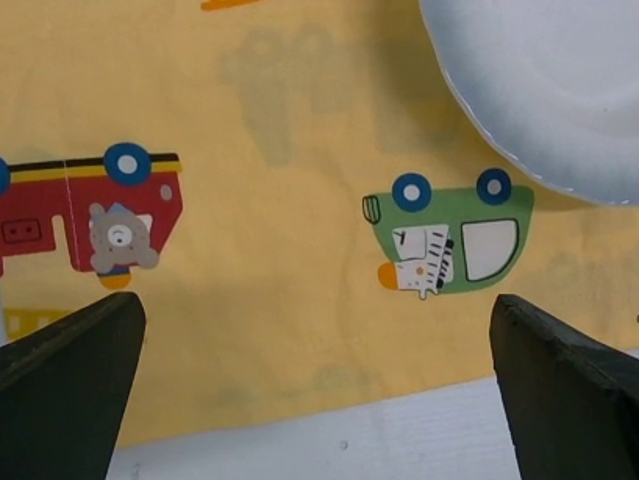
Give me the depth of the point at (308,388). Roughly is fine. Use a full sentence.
The camera is separated from the point at (308,388) by 0.28 m.

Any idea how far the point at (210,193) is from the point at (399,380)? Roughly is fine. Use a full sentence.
The distance from the point at (210,193) to the point at (399,380) is 0.12 m.

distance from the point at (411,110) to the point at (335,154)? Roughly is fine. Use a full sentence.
From the point at (411,110) to the point at (335,154) it is 0.04 m.

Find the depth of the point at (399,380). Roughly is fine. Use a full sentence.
The range from the camera to the point at (399,380) is 0.29 m.

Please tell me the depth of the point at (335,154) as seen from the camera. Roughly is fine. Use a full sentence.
The distance between the lens and the point at (335,154) is 0.27 m.

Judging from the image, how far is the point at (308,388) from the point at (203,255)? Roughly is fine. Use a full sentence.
The distance from the point at (308,388) to the point at (203,255) is 0.08 m.

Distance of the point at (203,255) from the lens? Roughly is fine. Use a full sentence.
The range from the camera to the point at (203,255) is 0.26 m.

